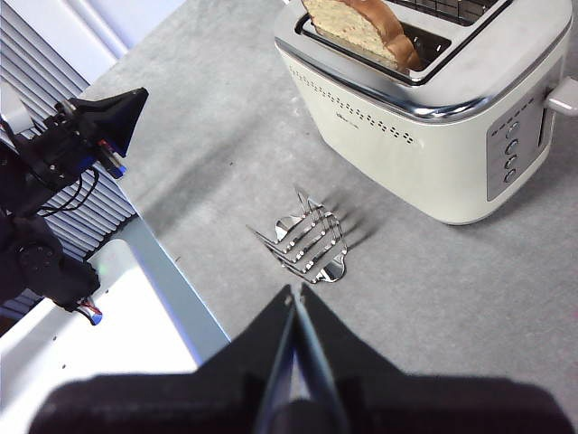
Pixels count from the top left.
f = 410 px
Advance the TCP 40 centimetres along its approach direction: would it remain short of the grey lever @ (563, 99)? no
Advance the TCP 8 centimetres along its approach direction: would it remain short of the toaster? yes
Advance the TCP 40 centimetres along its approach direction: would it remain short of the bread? no
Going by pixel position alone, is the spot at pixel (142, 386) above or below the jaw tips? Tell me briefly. The spot at pixel (142, 386) appears below the jaw tips in the picture.
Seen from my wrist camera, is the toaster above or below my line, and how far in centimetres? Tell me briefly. I'd say 2.0 centimetres up.
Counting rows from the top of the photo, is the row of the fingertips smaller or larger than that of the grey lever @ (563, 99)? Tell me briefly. The row number is larger for the fingertips.
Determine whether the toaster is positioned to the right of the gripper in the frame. yes
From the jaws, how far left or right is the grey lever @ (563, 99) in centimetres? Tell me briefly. Roughly 19.6 centimetres right.
